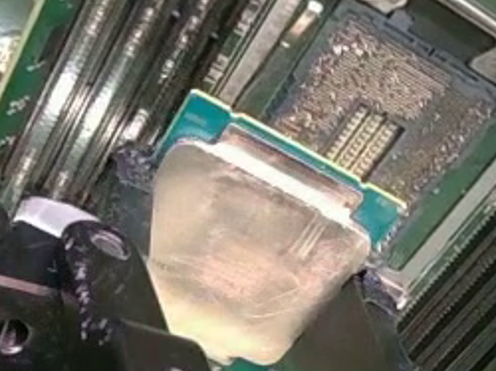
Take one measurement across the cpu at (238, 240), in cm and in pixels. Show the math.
Real size ≈ 4.0 cm
Endpoints: (151, 192), (331, 292)
Size in the image = √((331 − 151)² + (292 − 192)²) = 206 px
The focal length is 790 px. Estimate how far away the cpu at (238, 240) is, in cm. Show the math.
Distance from the camera = focal length × real size ÷ size in the image = 790 × 4.0 ÷ 206 = 15.3 cm
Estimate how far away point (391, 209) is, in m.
0.14
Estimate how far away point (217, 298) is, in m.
0.15
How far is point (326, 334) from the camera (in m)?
0.15
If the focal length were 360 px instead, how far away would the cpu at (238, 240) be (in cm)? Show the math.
Distance from the camera = focal length × real size ÷ size in the image = 360 × 4.0 ÷ 206 = 7.0 cm
